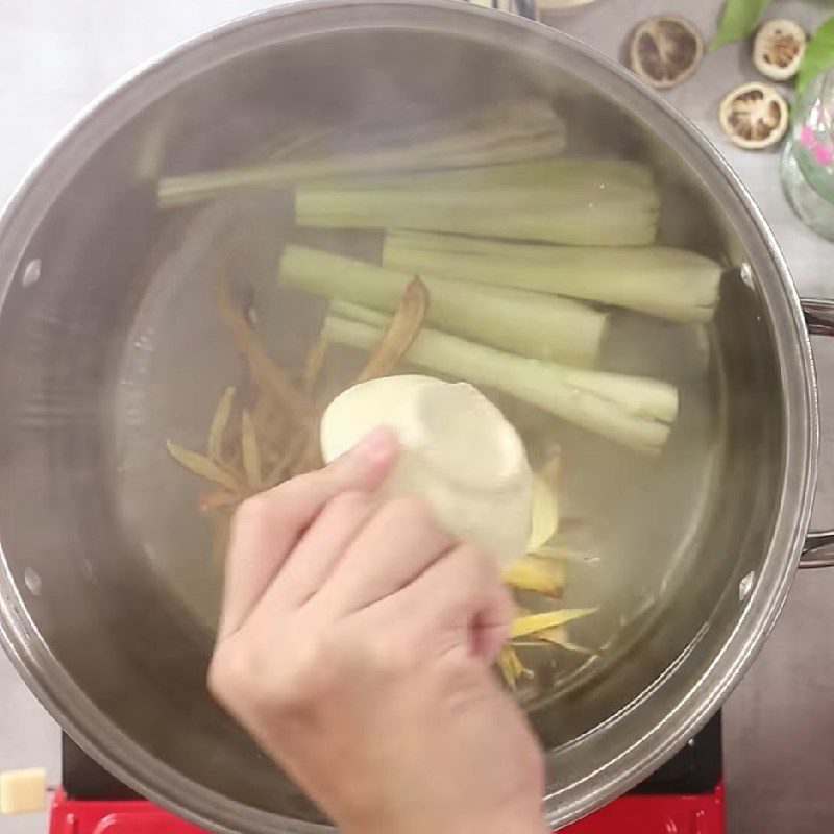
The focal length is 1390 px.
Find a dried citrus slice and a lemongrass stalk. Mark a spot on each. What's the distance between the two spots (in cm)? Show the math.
Dried citrus slice: at (665, 50), depth ≈ 64.2 cm
Lemongrass stalk: at (401, 153), depth ≈ 62.3 cm
Gap in the image plane ≈ 13.2 cm
Depth gap = 64.2 − 62.3 = 1.9 cm
Total distance = √(gap in the image plane² + depth gap²) = √(13.2² + 1.9²) = 13.3 cm
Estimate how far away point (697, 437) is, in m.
0.618
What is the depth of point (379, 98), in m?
0.601
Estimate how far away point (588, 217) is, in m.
0.615
